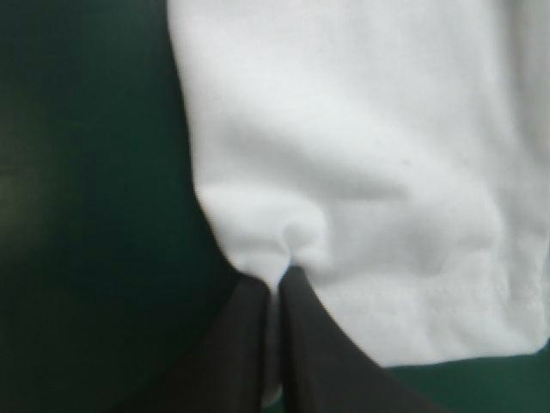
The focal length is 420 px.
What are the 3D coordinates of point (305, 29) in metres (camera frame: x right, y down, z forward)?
(0.009, -0.041, 0.112)

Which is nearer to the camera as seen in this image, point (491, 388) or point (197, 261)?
point (197, 261)

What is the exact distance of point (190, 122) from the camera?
108 mm

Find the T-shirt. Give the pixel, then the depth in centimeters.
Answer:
[369,129], 12.0 centimeters

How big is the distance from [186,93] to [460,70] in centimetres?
7.8

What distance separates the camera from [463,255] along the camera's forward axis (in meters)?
0.136

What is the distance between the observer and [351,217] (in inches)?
4.91

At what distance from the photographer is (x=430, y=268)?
0.134m

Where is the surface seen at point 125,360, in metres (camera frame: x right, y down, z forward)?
(-0.041, 0.050, 0.121)

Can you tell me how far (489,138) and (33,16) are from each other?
127mm

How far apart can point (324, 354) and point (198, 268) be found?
54 millimetres

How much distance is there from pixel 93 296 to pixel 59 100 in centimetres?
5.2

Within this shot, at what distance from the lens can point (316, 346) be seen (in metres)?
0.078

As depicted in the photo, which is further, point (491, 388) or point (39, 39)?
point (491, 388)

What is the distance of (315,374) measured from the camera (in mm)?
69

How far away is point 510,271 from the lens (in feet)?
0.463

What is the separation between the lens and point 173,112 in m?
0.107
